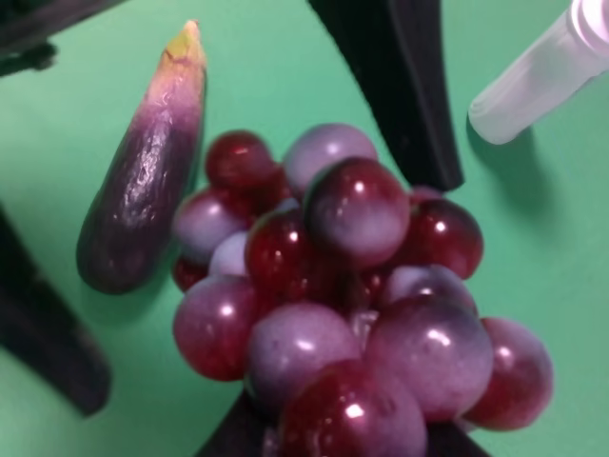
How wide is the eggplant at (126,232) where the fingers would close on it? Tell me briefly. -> Edge to edge, the eggplant at (126,232) spans 4.2 cm.
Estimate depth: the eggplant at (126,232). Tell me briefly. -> The distance between the lens and the eggplant at (126,232) is 29.8 cm.
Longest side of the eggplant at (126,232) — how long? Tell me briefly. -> Measured end to end, the eggplant at (126,232) is approximately 15.3 cm.
